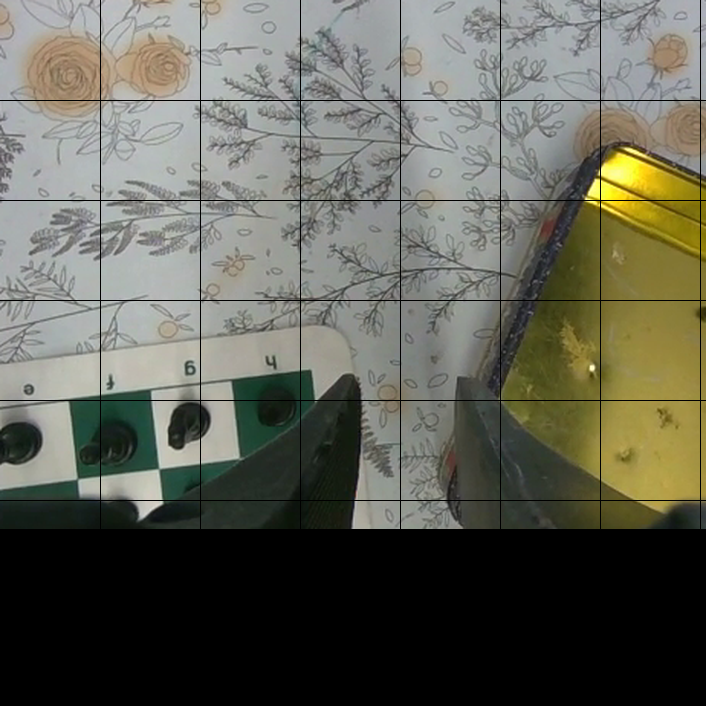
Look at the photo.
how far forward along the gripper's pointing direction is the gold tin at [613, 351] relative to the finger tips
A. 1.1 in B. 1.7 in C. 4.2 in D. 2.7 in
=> C
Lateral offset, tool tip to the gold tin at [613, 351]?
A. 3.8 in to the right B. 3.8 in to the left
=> A
